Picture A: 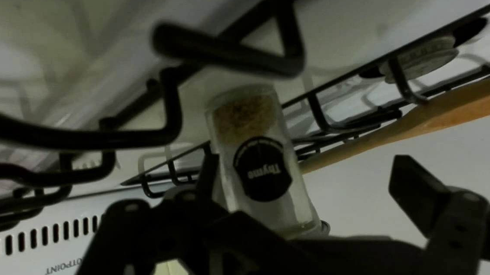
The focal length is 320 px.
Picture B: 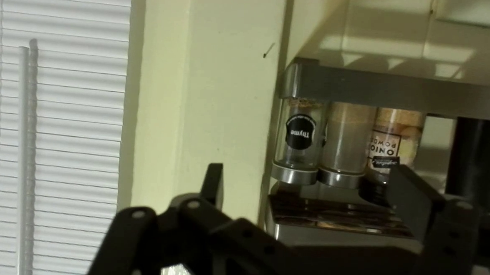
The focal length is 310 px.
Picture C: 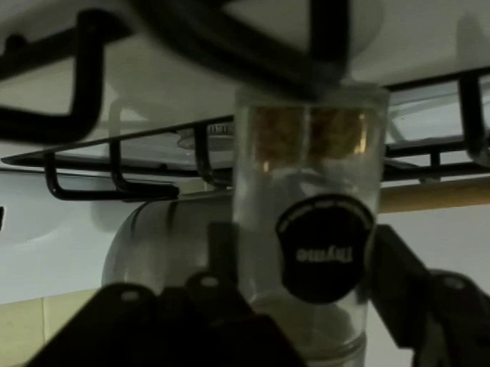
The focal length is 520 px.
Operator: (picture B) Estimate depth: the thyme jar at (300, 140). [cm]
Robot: approximately 25.9 centimetres
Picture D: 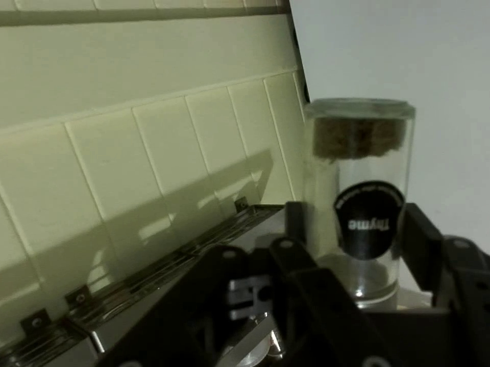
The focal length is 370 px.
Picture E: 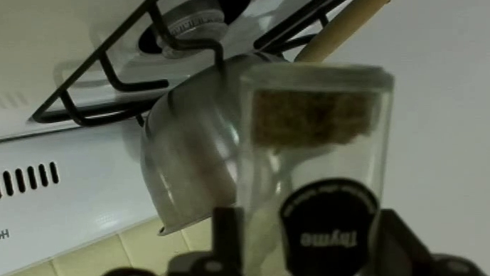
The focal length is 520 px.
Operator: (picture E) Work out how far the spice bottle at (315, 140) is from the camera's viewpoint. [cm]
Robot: approximately 14.0 centimetres
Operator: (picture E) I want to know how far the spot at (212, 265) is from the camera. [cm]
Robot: approximately 12.3 centimetres
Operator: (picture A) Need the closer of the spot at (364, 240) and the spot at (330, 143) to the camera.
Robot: the spot at (364, 240)
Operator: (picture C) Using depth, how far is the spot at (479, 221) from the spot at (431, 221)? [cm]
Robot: approximately 4.0 centimetres
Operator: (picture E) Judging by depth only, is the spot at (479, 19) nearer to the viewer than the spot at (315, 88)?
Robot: no
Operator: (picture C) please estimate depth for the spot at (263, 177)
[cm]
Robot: approximately 14.4 centimetres
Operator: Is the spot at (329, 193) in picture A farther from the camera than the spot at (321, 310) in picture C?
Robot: yes
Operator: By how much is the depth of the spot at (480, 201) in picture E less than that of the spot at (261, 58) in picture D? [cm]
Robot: 8.5 centimetres
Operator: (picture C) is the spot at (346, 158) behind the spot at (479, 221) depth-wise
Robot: no
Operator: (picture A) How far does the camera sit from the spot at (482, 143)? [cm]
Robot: approximately 39.9 centimetres
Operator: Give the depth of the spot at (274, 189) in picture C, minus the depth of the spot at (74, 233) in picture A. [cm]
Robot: -23.0 centimetres
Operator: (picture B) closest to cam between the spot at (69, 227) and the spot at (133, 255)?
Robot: the spot at (133, 255)
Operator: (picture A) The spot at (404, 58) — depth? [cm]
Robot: approximately 24.7 centimetres
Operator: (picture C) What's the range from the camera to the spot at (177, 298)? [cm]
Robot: approximately 12.3 centimetres
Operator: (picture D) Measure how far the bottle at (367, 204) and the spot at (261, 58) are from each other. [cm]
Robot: approximately 52.3 centimetres
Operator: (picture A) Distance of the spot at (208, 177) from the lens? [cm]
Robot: approximately 13.2 centimetres
